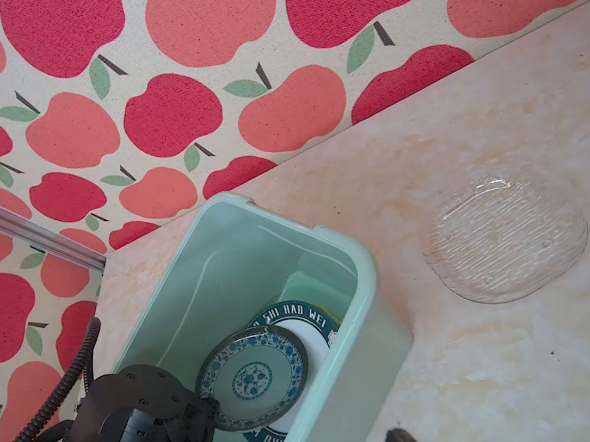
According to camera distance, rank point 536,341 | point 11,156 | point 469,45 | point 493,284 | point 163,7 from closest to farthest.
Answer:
point 536,341
point 493,284
point 163,7
point 469,45
point 11,156

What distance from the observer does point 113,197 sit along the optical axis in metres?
0.759

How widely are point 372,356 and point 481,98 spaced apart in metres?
0.371

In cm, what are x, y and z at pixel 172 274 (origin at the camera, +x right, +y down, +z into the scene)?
(-15.3, 6.3, 43.2)

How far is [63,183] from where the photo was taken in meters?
0.714

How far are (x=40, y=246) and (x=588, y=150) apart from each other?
102.4 centimetres

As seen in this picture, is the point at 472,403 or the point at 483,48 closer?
the point at 472,403

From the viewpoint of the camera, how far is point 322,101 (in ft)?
2.030

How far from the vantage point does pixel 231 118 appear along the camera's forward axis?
629 mm

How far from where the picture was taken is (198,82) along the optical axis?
0.571m

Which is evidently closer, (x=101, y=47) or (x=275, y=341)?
(x=275, y=341)

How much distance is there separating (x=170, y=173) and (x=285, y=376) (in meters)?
0.460

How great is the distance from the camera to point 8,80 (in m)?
0.529

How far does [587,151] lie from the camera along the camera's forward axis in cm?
44.1

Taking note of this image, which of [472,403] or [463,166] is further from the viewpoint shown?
[463,166]

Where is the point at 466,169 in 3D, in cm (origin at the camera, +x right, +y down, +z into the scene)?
(21.1, -5.8, 50.2)

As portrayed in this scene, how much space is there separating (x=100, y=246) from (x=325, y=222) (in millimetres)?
652

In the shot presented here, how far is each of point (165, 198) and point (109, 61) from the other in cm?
30.6

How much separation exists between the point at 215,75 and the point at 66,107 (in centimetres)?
26.4

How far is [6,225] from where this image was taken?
761 mm

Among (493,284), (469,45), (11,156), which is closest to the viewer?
(493,284)

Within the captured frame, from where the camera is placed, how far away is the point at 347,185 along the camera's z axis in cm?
59.2

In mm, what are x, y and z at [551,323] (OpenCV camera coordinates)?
(243, 95, 388)
